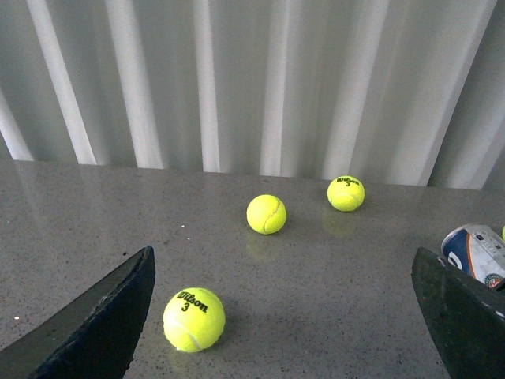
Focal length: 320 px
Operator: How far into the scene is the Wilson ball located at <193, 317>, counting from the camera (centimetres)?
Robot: Approximately 32.1 cm.
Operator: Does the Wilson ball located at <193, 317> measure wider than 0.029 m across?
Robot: Yep.
